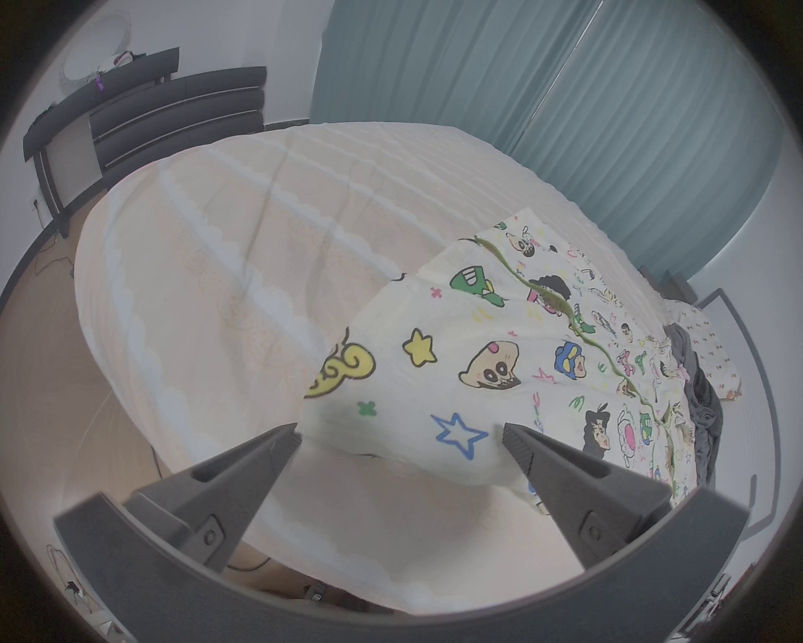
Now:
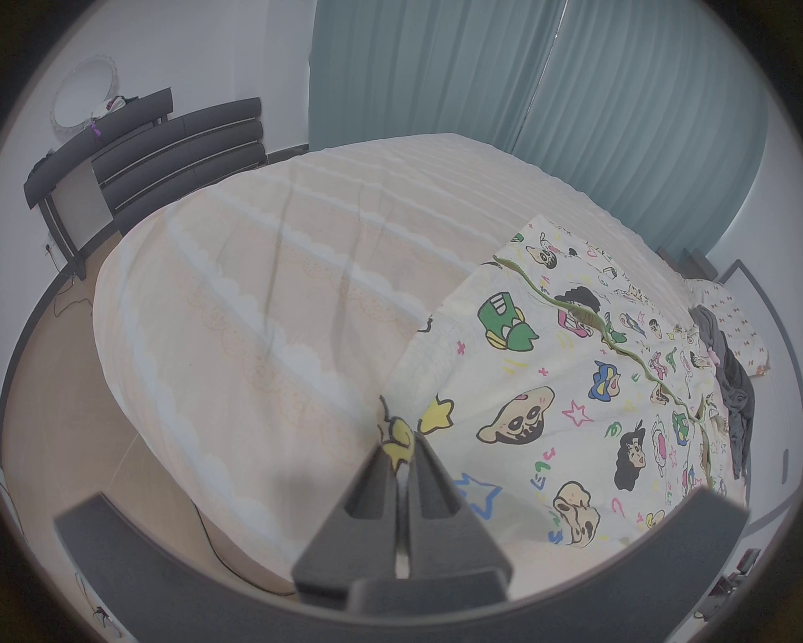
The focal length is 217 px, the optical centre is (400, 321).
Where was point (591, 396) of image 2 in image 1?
[558, 369]
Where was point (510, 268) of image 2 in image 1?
[488, 249]
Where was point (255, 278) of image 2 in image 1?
[240, 228]
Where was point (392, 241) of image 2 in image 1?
[377, 211]
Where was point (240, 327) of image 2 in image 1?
[219, 270]
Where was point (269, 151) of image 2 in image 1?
[267, 122]
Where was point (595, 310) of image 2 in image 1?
[565, 298]
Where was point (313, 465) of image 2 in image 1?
[273, 403]
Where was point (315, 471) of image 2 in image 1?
[275, 409]
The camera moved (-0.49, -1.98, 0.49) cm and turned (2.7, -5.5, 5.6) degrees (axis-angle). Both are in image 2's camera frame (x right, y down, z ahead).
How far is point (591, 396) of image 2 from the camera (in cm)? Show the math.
Same point in image 1: (558, 369)
Lens distortion: too large to triangulate
Depth by eye ≈ 11.6 cm
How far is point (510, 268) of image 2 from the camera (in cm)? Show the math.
Same point in image 1: (488, 249)
Lens distortion: too large to triangulate
Depth by eye ≈ 19.5 cm
